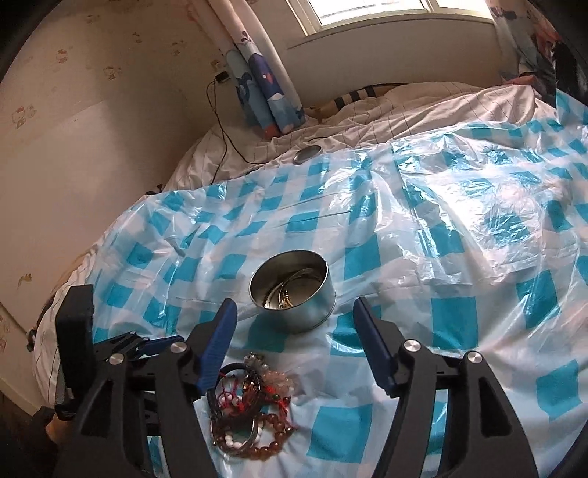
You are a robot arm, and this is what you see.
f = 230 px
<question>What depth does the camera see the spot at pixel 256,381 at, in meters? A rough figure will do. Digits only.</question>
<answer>0.20</answer>
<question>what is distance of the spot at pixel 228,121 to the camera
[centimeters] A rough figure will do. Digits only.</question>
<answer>86</answer>
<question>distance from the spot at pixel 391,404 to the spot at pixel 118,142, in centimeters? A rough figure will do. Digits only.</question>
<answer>114</answer>
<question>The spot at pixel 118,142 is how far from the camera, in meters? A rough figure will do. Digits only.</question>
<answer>0.67</answer>
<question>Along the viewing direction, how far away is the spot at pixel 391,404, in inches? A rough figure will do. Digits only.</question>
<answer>5</answer>
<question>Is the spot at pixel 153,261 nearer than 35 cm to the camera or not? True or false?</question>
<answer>false</answer>
